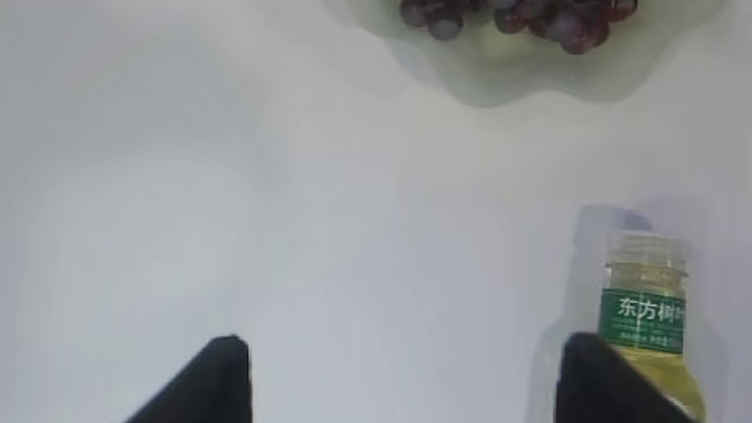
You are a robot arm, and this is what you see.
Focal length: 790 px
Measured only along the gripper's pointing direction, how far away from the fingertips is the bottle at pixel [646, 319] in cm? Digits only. 23.4
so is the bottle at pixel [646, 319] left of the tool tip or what no
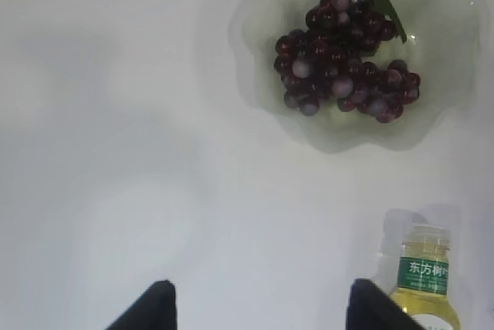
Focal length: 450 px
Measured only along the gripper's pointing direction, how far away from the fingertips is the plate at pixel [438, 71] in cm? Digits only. 37.0
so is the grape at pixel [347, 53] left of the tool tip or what no
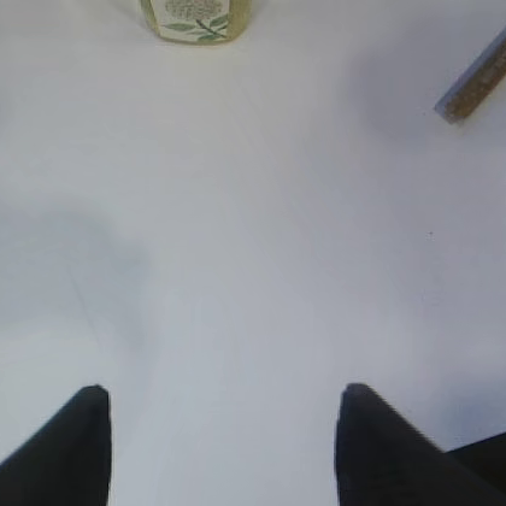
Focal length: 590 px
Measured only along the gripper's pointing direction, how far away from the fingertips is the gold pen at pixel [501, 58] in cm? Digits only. 24.6
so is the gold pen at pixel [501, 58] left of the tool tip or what no
